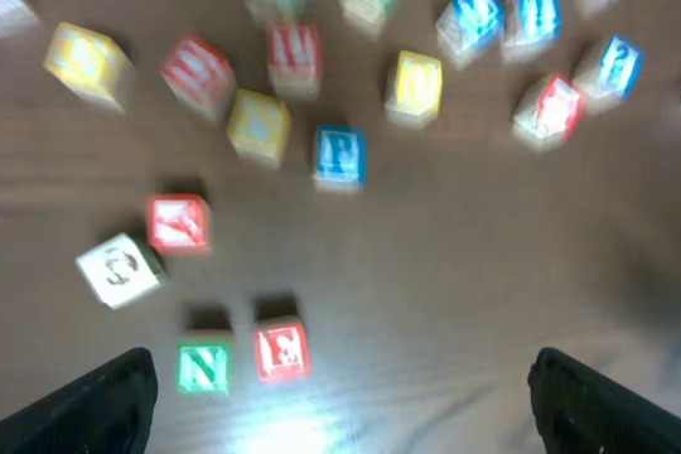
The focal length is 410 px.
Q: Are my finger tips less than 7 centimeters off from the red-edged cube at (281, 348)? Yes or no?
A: no
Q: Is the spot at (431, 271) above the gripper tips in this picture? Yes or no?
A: yes
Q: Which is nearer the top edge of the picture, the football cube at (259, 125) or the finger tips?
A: the football cube at (259, 125)
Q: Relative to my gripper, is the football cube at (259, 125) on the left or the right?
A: left
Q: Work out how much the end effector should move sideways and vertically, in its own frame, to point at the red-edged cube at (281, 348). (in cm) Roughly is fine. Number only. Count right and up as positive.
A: (-3, -10)
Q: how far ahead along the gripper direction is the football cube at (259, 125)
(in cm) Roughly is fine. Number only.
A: 18
